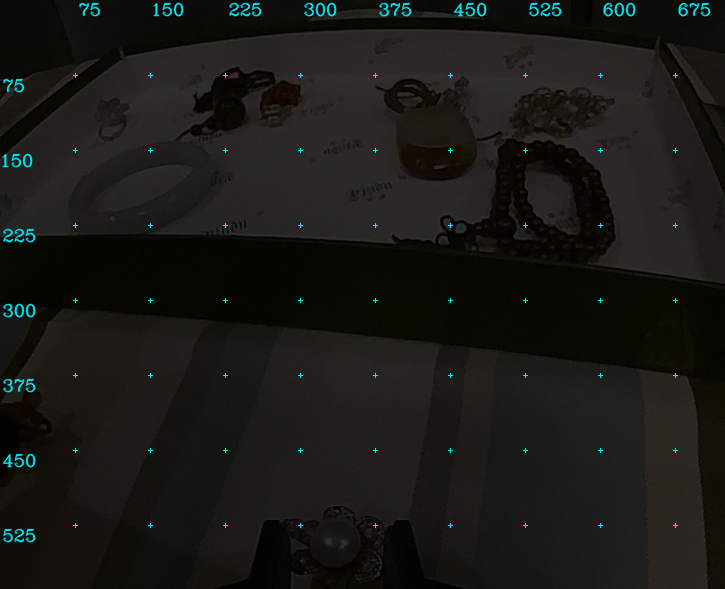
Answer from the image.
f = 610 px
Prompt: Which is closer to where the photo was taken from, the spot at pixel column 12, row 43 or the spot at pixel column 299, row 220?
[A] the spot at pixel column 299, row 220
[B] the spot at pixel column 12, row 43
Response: A

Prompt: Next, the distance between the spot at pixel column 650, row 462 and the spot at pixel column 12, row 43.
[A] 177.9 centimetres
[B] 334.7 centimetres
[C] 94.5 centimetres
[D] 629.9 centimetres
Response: C

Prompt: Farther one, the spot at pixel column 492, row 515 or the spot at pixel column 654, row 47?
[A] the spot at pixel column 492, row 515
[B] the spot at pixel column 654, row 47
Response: B

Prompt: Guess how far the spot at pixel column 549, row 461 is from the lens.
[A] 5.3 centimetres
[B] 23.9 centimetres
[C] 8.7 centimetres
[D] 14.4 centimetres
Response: D

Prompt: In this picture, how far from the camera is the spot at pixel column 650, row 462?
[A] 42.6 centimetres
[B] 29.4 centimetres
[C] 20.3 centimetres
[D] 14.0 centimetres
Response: D

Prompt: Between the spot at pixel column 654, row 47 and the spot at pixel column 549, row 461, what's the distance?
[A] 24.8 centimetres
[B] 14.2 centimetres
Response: A

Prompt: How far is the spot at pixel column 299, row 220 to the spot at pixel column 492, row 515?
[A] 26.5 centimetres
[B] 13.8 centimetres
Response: B

